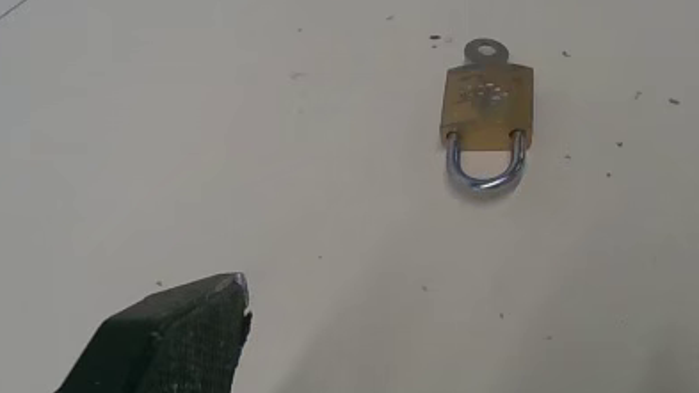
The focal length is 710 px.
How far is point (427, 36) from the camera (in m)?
0.209
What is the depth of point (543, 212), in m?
0.164
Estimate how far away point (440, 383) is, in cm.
14.2
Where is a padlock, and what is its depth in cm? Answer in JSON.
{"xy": [490, 93], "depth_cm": 17.6}
